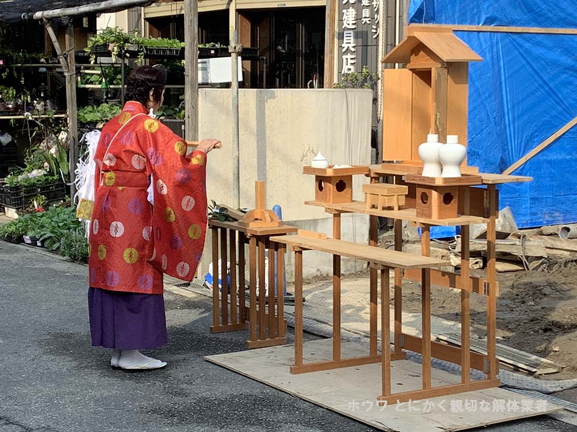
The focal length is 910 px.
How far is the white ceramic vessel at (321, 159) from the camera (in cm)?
568.9
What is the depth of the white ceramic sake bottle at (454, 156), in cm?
476.6
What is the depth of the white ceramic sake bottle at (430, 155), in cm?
482.8
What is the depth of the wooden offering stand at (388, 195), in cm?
509.4
